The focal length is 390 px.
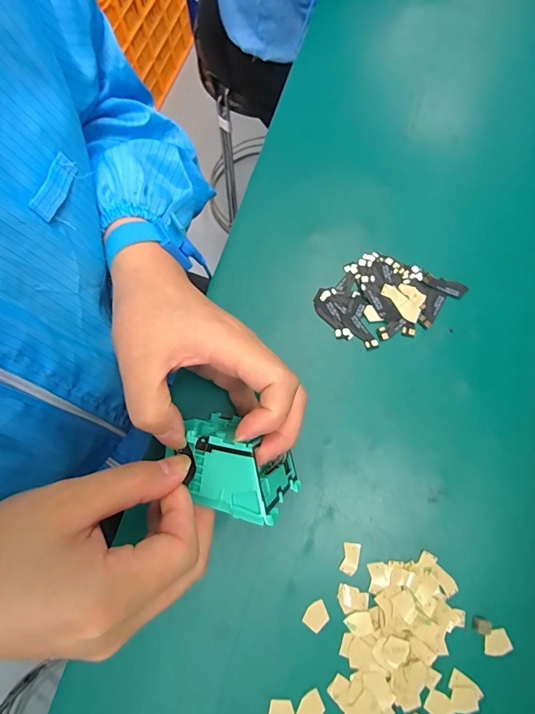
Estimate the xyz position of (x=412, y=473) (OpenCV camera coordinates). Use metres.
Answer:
(0.104, 0.083, 0.279)

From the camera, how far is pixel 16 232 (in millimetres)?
203

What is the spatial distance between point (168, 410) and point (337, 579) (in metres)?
0.17

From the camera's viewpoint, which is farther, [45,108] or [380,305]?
[380,305]

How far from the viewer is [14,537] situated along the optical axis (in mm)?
160

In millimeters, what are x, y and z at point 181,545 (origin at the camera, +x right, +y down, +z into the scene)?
(-39, 86, 178)

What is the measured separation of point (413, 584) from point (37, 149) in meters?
0.35

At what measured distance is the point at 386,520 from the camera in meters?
0.27

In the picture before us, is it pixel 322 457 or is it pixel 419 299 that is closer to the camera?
pixel 322 457

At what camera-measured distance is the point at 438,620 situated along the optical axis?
0.831 ft

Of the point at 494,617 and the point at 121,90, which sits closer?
the point at 494,617

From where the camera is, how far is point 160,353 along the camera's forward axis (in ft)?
0.67

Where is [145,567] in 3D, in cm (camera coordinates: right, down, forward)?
(-5.1, 8.9, 16.5)

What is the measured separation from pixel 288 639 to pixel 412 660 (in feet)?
0.26

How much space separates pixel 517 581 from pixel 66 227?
368 mm

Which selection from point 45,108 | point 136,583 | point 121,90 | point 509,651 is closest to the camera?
point 136,583

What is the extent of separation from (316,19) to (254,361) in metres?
0.45

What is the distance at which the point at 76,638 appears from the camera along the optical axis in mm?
151

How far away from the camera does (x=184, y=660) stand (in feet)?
0.86

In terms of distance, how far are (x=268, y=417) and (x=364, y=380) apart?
0.416 feet

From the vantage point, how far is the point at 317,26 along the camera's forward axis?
0.43 m

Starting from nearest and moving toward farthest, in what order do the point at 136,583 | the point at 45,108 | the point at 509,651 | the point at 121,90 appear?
the point at 136,583 → the point at 45,108 → the point at 509,651 → the point at 121,90

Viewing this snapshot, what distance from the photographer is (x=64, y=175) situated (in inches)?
8.73
